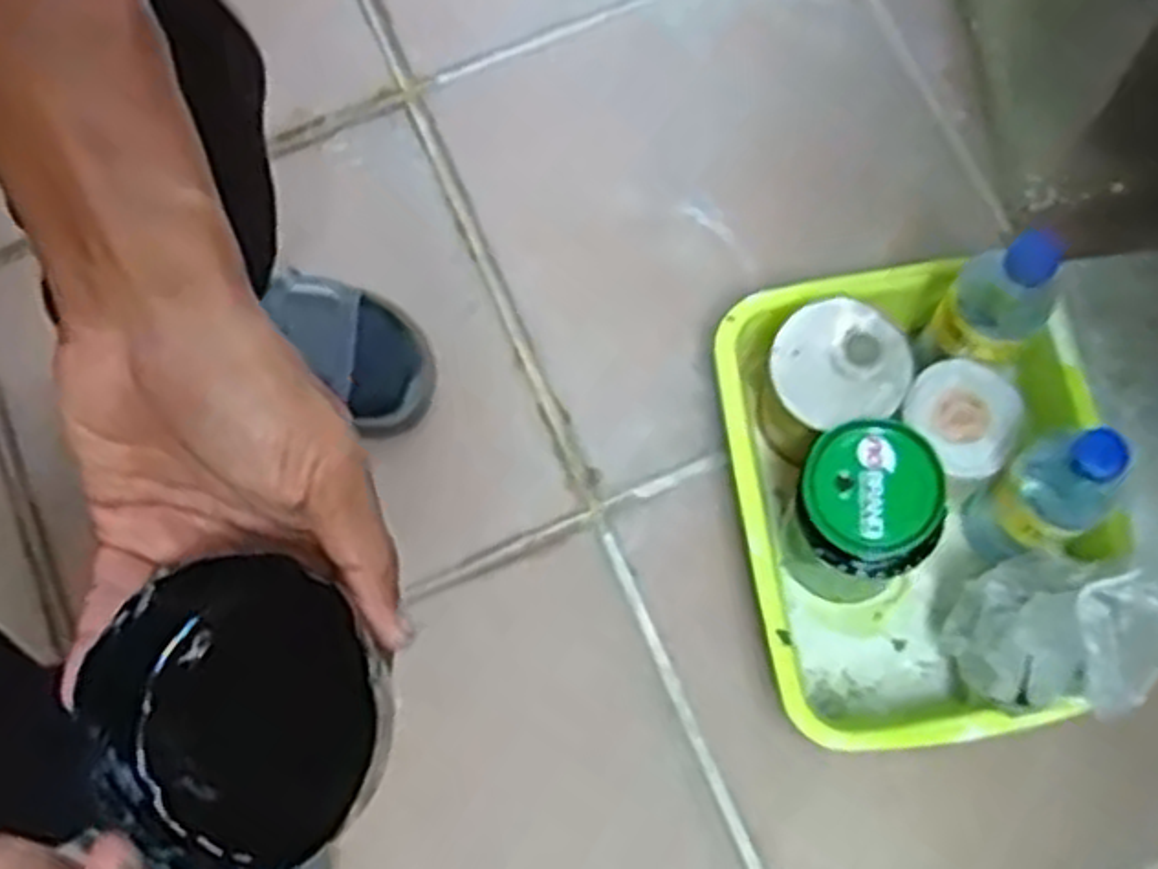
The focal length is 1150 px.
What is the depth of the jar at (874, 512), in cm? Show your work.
Endpoints: (864, 420), (864, 601)
True span: about 12.8 cm
Span in pixels = 601 - 420 = 181 px
Distance from the camera = focal length * true span / span in pixels = 1150 * 12.8 / 181 = 81.3 cm
